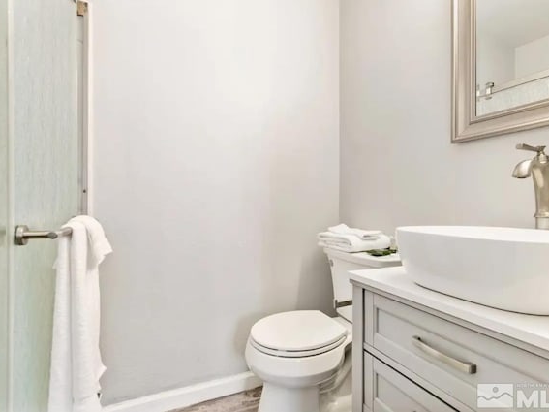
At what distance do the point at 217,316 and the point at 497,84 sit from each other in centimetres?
151

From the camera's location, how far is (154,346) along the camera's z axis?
4.64 ft

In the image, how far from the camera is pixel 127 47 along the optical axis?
53.1 inches

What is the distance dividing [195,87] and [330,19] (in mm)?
954

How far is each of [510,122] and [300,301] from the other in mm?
1272

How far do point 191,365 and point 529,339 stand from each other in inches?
55.6

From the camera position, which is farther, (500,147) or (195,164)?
(195,164)

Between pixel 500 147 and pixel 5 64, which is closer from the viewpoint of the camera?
pixel 5 64

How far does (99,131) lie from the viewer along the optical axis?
1.31 m

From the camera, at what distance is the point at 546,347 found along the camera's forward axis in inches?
18.6

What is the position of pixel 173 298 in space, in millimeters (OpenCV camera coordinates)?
(-487, 445, 1451)

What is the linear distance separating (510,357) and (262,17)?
1.75 m

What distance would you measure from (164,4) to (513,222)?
5.52 ft

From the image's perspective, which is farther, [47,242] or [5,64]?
[47,242]

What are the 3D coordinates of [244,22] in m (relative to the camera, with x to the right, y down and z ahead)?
(-0.16, -0.96, 1.58)

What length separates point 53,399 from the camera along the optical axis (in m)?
0.80

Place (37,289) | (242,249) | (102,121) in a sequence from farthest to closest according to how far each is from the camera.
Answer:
(242,249), (102,121), (37,289)

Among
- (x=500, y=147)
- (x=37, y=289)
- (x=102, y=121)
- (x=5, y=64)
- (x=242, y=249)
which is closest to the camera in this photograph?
(x=5, y=64)

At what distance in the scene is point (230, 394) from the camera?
1549 mm

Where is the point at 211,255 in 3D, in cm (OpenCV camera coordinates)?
(-32, 25, 153)

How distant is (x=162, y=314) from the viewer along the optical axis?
143cm

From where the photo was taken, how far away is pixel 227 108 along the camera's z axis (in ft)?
5.09

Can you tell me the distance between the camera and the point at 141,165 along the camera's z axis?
54.5 inches
